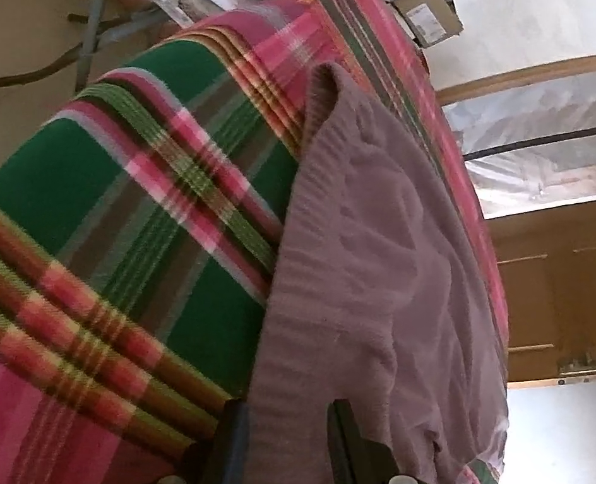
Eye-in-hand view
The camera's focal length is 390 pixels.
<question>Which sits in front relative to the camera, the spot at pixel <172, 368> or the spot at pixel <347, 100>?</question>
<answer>the spot at pixel <172, 368></answer>
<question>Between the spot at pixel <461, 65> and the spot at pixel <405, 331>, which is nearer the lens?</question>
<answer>the spot at pixel <405, 331></answer>
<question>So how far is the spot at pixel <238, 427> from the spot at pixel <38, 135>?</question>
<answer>10.6 centimeters</answer>
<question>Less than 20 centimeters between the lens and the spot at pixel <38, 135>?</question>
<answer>yes</answer>
